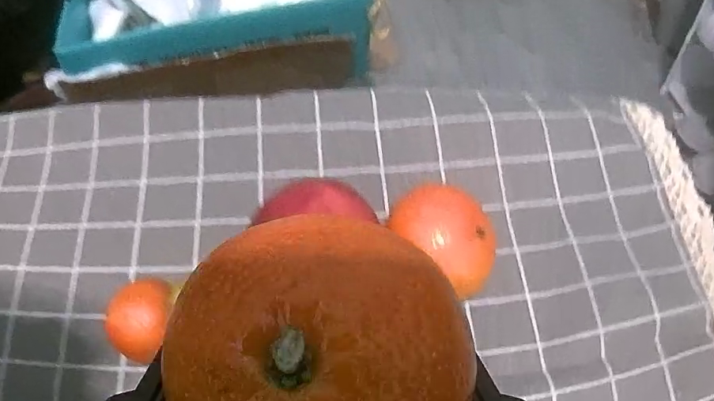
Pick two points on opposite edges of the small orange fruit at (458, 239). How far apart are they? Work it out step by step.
Physical span ≈ 6.1 cm
Edge pixels: (409, 191), (490, 271)
Apparent span = √((490 − 409)² + (271 − 191)²) = 114 px
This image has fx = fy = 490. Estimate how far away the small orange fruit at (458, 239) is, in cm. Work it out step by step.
Depth = focal length × physical span / apparent span = 490 × 6.1 / 114 = 26.2 cm
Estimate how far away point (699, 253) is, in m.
0.26
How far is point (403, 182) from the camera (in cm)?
31.9
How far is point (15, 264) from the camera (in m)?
0.29
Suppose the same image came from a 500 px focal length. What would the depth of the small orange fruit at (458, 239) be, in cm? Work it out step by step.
Depth = focal length × physical span / apparent span = 500 × 6.1 / 114 = 26.8 cm
